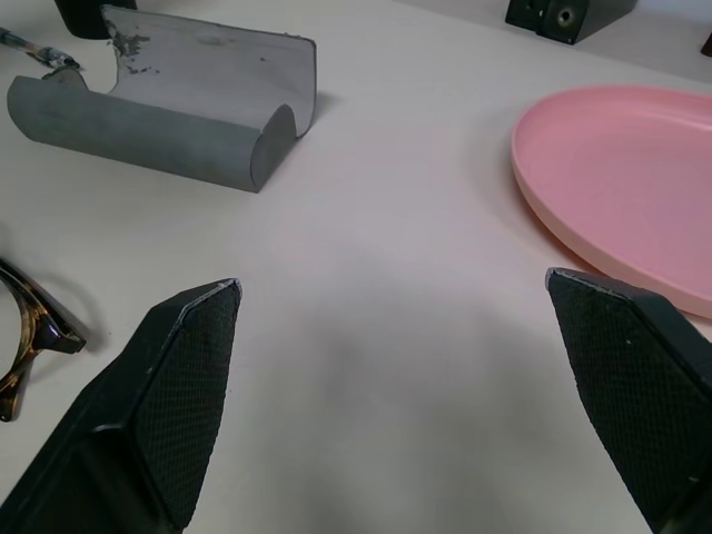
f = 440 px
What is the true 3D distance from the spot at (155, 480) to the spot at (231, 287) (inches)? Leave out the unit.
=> 1.8
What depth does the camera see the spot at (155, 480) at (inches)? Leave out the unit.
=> 2.4
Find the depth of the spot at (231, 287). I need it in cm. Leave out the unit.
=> 9.8
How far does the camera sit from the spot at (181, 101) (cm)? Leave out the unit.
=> 30.2
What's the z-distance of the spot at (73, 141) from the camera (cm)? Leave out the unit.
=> 25.1
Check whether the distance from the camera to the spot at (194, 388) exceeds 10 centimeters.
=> no
